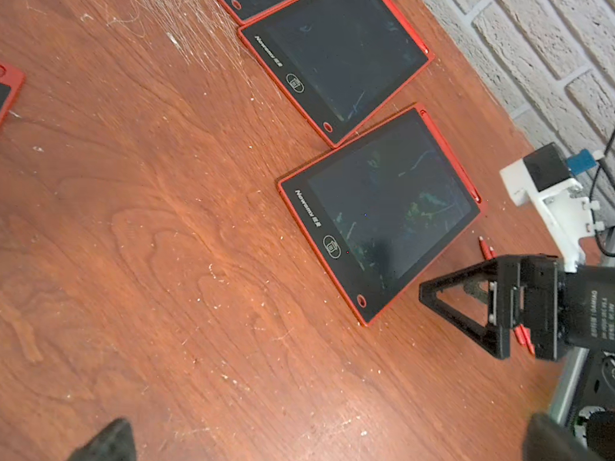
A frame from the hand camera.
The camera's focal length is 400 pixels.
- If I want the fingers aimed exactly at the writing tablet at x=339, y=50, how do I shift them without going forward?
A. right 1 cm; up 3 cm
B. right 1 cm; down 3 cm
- A
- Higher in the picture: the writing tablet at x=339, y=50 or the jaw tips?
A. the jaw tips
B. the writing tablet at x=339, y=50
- B
